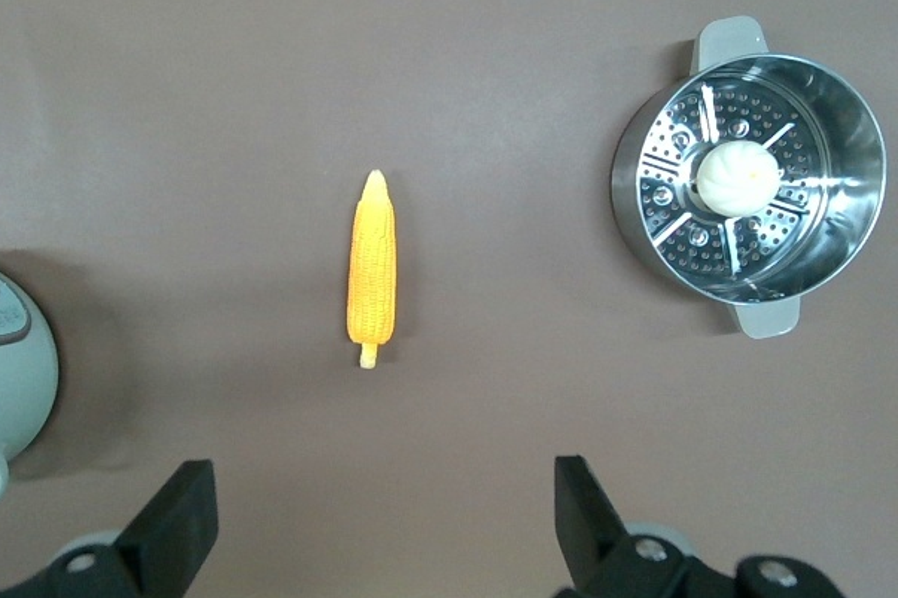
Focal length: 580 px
[request] Robot self-check: advance 0.3 m in gripper direction; still short of the corn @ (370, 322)? Yes or no?
[reply] yes
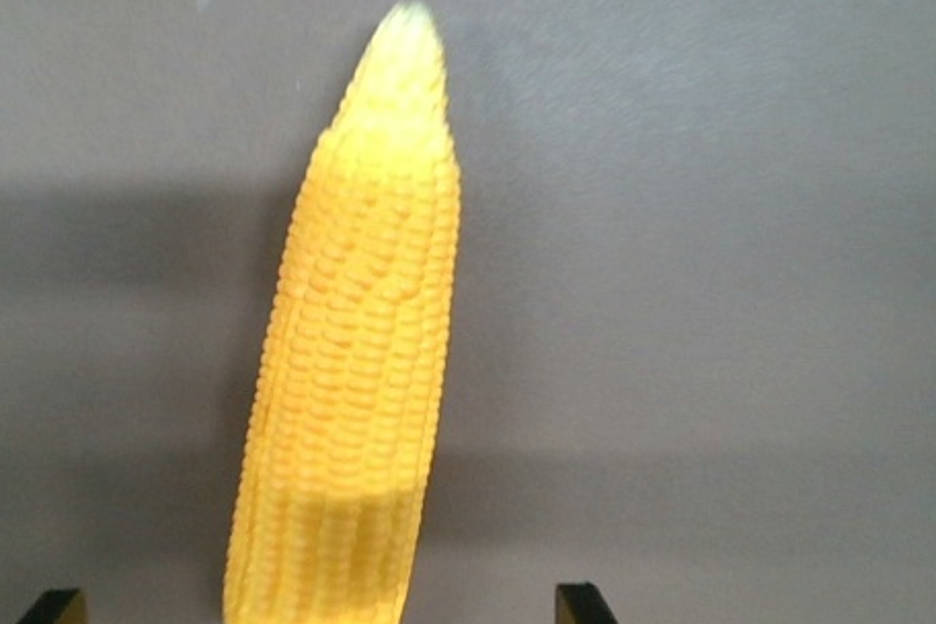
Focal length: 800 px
[request] Robot self-check: advance 0.01 m in gripper direction; still short of the corn? Yes or no?
[reply] yes
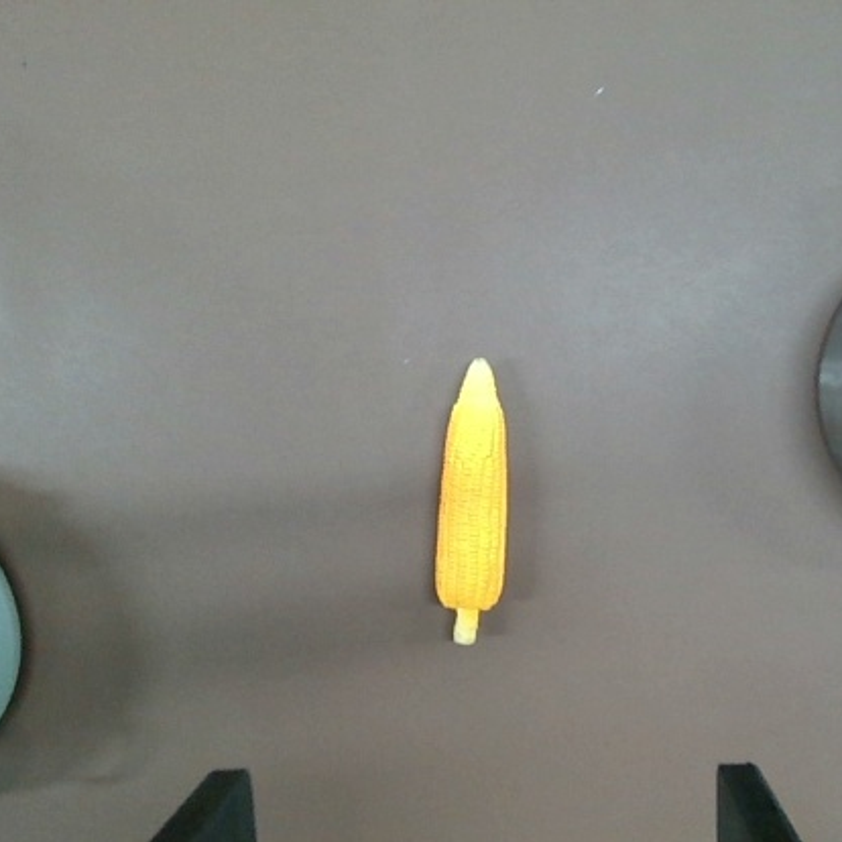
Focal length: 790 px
[request] Robot self-check: advance 0.85 m in gripper direction; still short of the corn? Yes or no?
[reply] no
